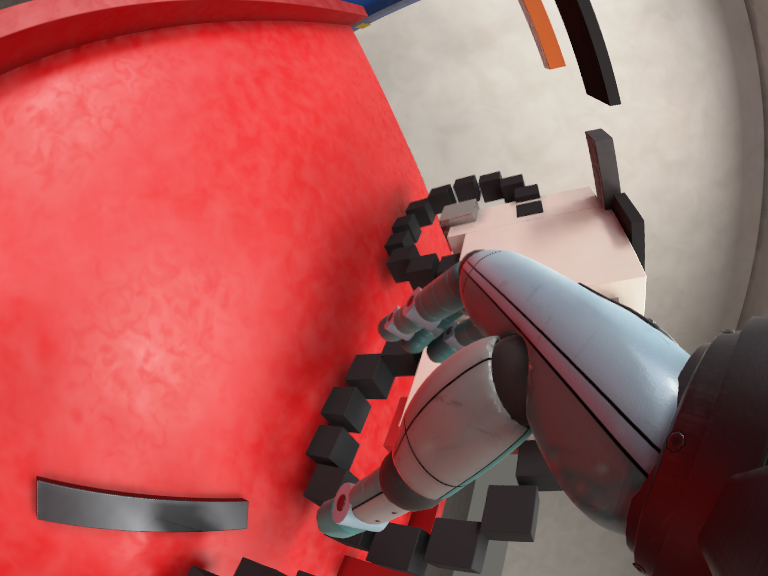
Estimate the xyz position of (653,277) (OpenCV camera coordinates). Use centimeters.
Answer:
(327.2, -12.7, 320.0)

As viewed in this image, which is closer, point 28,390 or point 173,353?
point 28,390

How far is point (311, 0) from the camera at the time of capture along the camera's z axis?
659 mm

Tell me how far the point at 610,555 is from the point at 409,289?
8.287m

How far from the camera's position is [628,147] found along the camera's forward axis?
98.82 inches

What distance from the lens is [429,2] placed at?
230.1cm

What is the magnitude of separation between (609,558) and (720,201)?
7.222 meters

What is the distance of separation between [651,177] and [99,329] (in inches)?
157.65

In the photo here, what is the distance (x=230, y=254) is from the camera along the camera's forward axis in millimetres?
508

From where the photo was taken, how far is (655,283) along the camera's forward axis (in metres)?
3.231

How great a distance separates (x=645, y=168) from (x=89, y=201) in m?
3.915

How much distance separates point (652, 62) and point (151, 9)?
3625mm

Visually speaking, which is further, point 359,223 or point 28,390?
point 359,223

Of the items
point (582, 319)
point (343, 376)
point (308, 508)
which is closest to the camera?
point (582, 319)

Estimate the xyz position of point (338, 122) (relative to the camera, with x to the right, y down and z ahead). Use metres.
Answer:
(-0.125, -0.454, 0.847)

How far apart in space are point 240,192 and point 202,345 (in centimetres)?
27.0

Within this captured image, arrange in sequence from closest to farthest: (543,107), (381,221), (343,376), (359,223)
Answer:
(343,376) < (359,223) < (381,221) < (543,107)

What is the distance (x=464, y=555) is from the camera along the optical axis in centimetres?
33.7

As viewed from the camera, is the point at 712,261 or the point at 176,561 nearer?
the point at 176,561

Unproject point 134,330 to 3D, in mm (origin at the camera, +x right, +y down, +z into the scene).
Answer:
(-320, 55, 350)

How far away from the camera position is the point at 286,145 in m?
0.656

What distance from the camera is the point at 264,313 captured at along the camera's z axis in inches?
21.85

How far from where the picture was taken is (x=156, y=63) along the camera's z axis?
38.2cm
